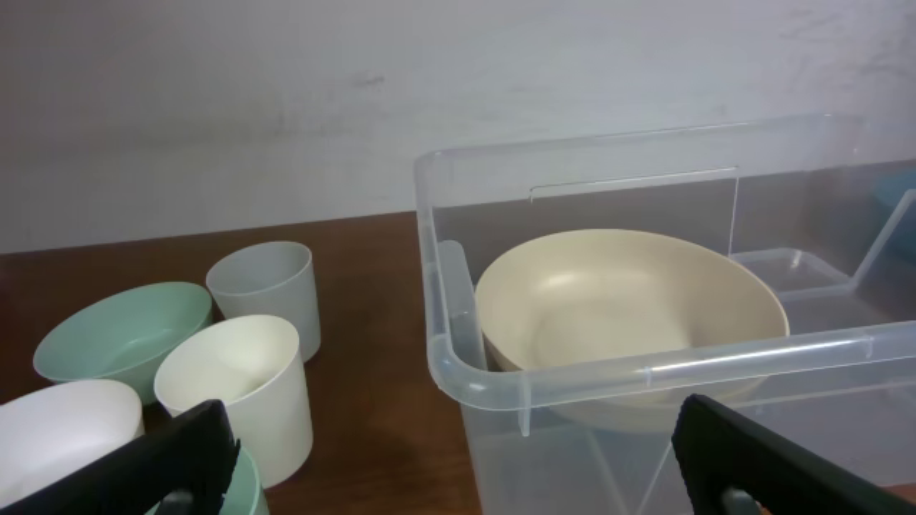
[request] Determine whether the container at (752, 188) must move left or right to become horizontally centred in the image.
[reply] left
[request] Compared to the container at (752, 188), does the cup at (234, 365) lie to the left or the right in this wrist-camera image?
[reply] left
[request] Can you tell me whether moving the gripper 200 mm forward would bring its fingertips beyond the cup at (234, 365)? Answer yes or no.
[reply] yes
